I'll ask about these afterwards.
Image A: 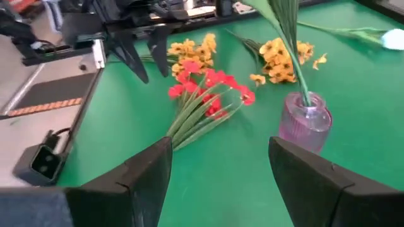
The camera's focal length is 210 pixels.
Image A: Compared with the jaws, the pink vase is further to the right in the image.
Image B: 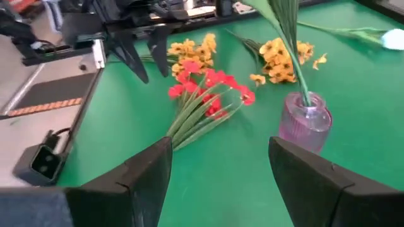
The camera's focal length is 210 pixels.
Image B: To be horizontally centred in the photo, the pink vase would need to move left.
